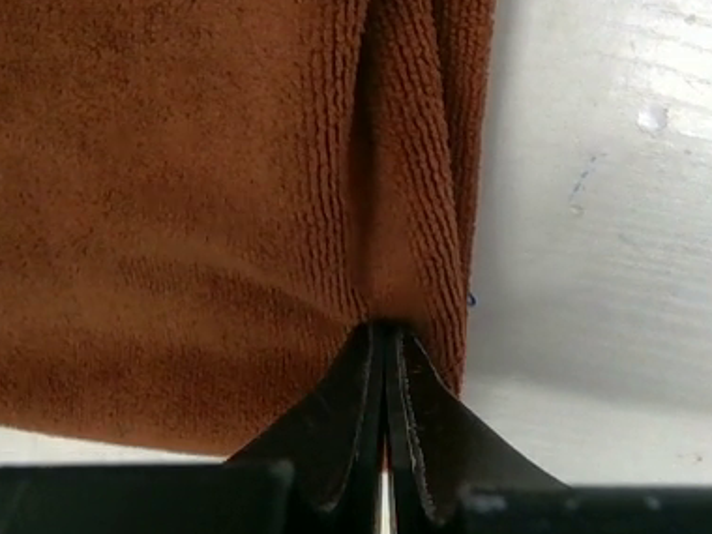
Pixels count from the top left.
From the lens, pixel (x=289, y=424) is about 94 millimeters away.
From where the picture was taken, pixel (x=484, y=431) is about 90 millimeters away.
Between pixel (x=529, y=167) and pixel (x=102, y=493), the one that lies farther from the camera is pixel (x=529, y=167).
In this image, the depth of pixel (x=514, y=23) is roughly 120 millimeters.
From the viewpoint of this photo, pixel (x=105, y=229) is 144 millimeters away.
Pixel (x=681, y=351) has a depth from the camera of 146 millimeters.
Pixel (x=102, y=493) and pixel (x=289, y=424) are 61 millimeters apart.
